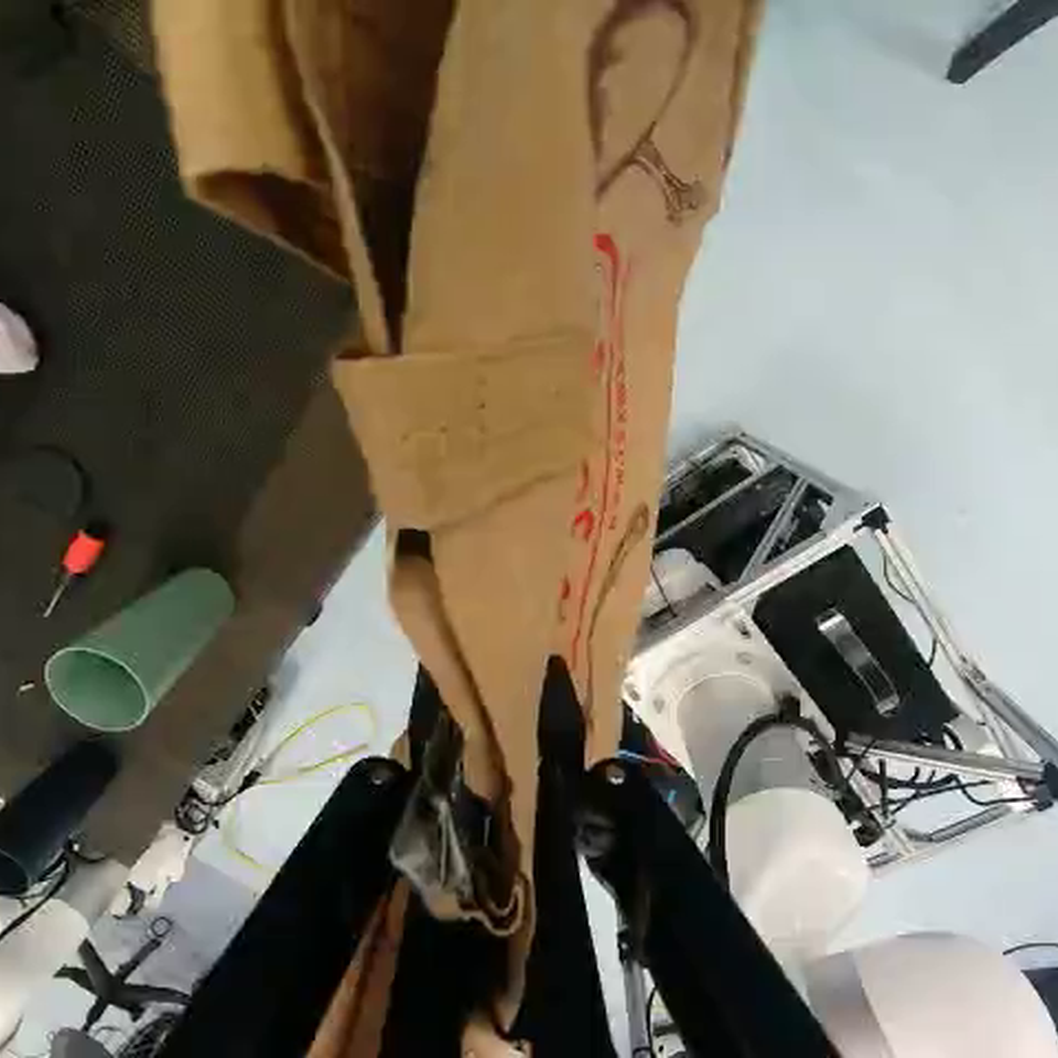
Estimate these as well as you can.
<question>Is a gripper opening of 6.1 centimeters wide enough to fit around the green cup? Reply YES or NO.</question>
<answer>NO</answer>
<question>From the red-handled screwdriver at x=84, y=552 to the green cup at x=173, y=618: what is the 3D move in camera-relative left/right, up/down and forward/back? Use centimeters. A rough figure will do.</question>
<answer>right by 14, down by 6 and back by 6</answer>
